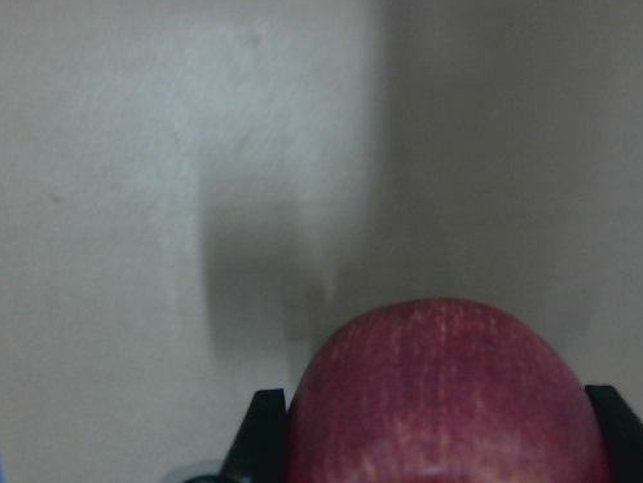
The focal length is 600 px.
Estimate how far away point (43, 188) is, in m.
0.146
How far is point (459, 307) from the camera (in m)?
0.156
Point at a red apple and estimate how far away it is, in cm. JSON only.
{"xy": [435, 400], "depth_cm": 12.6}
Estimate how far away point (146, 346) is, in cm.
16.0
